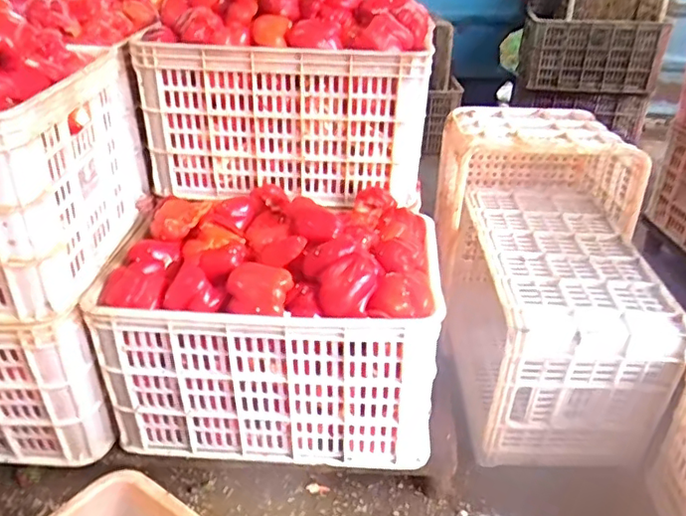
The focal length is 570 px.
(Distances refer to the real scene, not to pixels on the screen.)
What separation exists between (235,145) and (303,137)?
12.4 cm

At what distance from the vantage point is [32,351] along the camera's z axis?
78.0 centimetres

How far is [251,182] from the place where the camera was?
105.0 centimetres

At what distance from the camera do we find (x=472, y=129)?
46.99 inches

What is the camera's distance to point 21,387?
32.18 inches

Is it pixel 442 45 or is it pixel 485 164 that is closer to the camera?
pixel 485 164

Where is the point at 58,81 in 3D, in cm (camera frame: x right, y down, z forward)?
(-36.9, -22.9, 73.2)

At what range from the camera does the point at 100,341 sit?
31.90 inches

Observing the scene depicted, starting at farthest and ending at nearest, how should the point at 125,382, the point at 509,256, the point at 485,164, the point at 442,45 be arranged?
the point at 442,45 → the point at 485,164 → the point at 509,256 → the point at 125,382

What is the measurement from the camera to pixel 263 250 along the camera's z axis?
864 mm

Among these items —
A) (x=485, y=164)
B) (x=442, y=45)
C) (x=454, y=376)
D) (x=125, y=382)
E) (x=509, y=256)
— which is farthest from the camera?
(x=442, y=45)

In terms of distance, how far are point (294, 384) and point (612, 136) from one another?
75.8 cm

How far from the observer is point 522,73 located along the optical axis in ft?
8.390

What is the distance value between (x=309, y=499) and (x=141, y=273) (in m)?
0.483

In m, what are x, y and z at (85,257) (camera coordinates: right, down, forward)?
(-0.374, -0.001, 0.823)

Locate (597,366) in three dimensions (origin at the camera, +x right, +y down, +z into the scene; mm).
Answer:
(405, 173, 910)

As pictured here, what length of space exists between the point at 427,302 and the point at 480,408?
479 millimetres

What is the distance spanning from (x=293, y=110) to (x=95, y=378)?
529mm

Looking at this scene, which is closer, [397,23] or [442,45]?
[397,23]

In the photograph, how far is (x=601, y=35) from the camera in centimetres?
254.8

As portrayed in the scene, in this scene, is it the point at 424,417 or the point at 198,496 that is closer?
the point at 424,417

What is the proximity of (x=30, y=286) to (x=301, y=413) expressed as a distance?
1.354 ft

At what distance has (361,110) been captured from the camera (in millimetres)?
968
